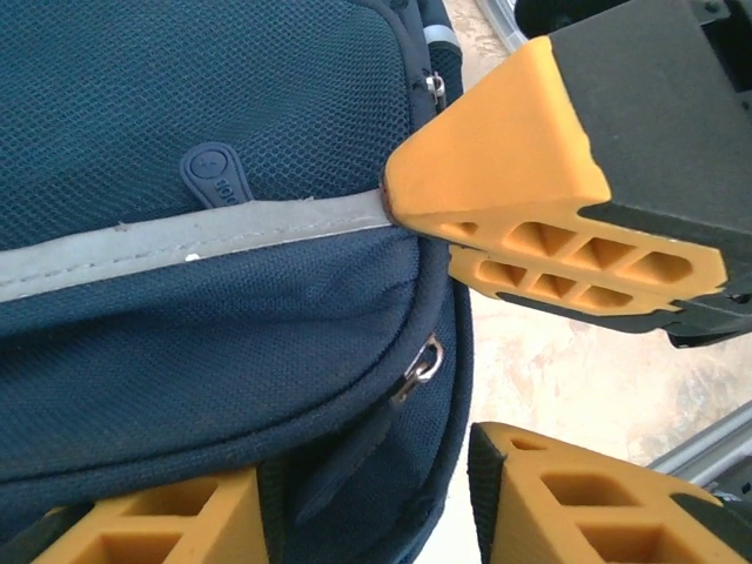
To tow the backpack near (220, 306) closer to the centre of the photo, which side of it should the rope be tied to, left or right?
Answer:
right
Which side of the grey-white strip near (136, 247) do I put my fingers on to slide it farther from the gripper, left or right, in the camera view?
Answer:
right
